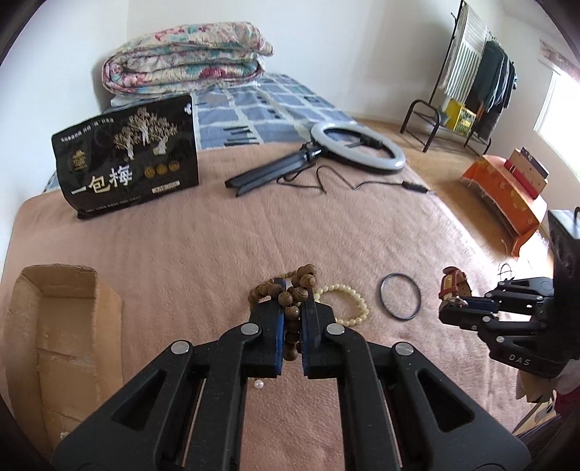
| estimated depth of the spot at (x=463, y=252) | 13.2 inches. |
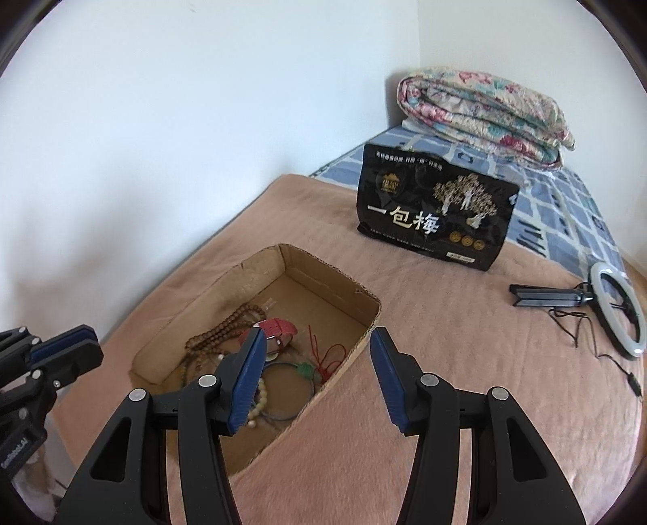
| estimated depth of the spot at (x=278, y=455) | 7.8 inches. |
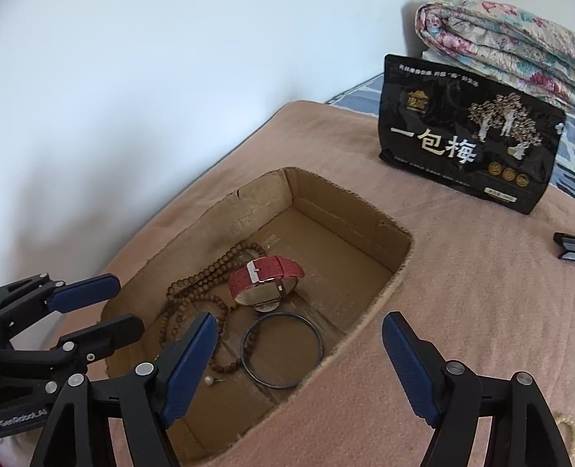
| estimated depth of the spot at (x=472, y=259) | 8.7 inches. |
